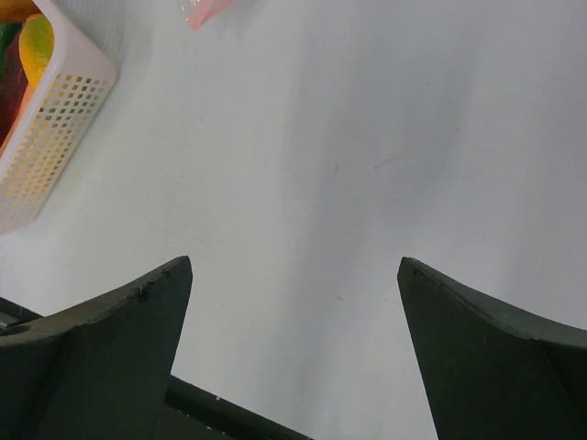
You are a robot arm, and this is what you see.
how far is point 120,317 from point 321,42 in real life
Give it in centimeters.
33.6 cm.
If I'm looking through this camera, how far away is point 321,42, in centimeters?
35.3 cm.
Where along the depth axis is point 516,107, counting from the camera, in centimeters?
30.0 cm.
